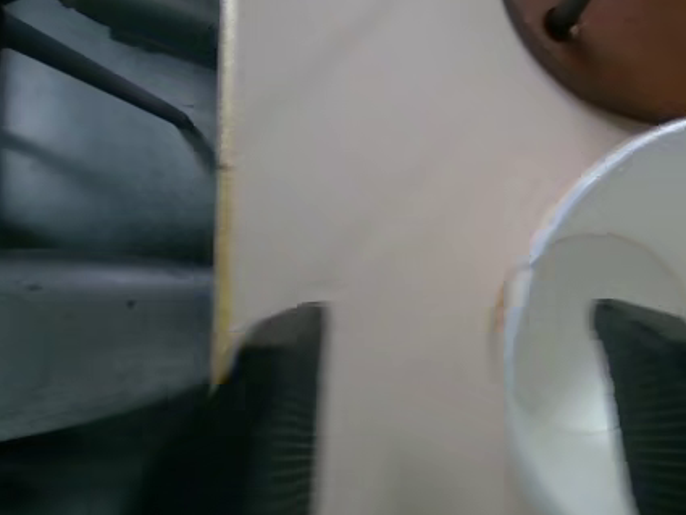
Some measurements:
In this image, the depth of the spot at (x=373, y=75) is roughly 18.0 centimetres.
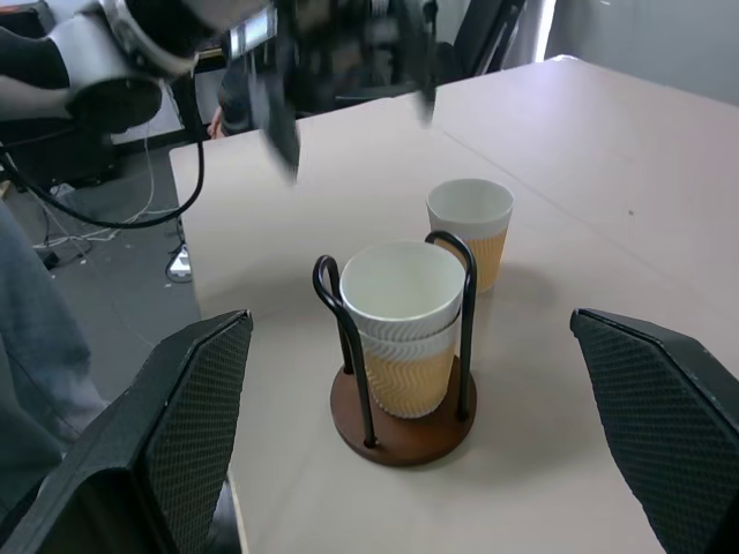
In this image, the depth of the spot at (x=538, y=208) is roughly 51.1 centimetres.
